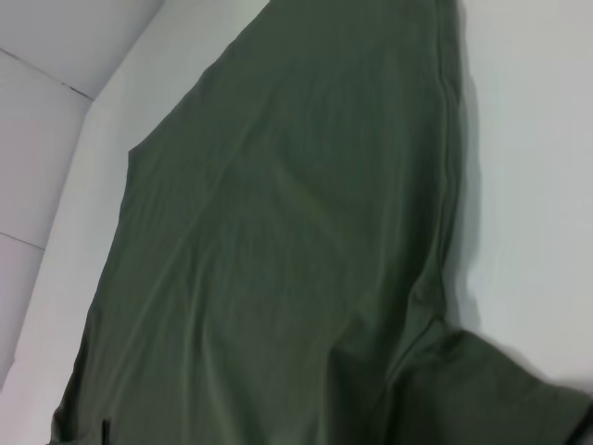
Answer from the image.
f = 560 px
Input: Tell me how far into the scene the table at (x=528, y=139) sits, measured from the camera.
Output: I'd say 26.0 centimeters.
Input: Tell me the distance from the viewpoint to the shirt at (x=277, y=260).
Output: It's about 38.5 centimeters away.
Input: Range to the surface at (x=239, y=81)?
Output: Maybe 58.7 centimeters.
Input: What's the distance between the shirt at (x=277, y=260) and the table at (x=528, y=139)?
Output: About 18.5 centimeters, straight-line.
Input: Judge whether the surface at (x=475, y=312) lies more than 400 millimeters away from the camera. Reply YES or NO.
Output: NO
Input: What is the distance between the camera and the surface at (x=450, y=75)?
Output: Approximately 31.9 centimeters.
